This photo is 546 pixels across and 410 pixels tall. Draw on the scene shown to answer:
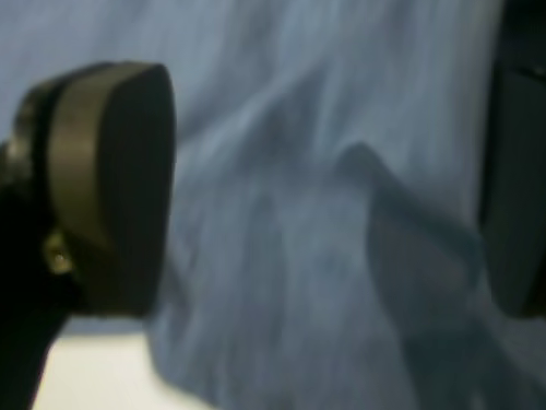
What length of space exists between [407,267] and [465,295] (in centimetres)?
2.3

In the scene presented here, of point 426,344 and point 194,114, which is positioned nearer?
point 426,344

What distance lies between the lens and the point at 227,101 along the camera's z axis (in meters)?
0.257

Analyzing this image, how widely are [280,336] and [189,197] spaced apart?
0.242 ft

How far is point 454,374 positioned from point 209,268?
117 mm

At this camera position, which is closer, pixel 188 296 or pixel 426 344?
pixel 426 344

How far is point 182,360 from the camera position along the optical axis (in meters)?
0.277

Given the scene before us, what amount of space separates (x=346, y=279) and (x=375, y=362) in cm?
3.0

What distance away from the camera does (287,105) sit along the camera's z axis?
23.2 cm

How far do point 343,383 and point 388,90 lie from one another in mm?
105

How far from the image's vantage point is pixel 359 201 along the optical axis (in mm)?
218

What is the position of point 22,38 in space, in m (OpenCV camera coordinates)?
(-0.161, -0.109, 0.403)

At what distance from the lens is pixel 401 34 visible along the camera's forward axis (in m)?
0.201

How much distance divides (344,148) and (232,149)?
0.172 feet

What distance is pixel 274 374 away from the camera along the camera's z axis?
240 millimetres

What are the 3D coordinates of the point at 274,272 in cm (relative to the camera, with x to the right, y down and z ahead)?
(0.2, 2.6, 24.2)

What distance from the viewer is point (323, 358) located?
0.735 ft

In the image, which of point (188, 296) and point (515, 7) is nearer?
point (515, 7)

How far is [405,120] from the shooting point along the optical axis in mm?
201

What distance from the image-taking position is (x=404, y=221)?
204mm

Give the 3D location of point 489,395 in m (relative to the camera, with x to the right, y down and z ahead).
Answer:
(0.066, 0.057, 0.181)
